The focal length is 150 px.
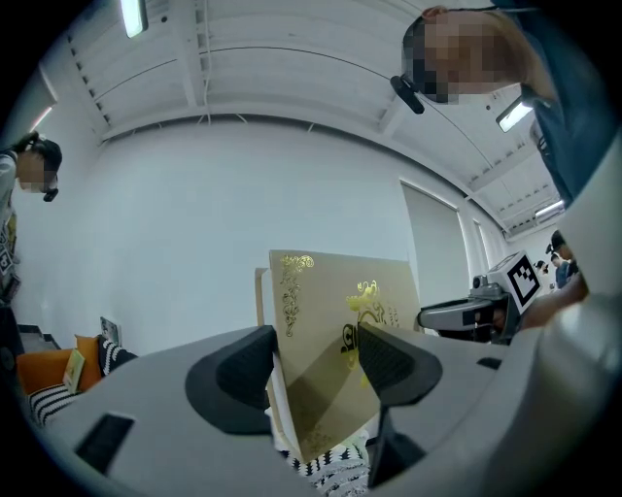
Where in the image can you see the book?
[335, 330]

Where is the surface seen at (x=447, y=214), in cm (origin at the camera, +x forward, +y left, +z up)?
(164.6, -194.2, 53.5)

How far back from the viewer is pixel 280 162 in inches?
40.68

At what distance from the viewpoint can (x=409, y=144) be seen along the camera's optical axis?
4.180 feet

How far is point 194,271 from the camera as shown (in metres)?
0.686

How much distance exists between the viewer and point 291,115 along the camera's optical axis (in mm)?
1052

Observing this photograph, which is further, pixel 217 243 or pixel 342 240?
pixel 342 240

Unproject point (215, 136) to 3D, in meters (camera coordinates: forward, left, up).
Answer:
(0.993, 0.898, 1.057)

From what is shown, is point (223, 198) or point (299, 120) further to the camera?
point (299, 120)

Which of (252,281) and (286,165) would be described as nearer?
(252,281)

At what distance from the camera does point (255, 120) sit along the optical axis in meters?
1.143

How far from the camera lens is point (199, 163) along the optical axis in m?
0.883

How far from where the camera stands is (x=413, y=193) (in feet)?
4.955

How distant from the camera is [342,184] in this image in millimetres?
1097

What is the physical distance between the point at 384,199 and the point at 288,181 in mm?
820

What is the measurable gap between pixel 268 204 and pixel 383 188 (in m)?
1.012

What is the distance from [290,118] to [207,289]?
1723 millimetres

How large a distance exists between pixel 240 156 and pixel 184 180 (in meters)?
0.469
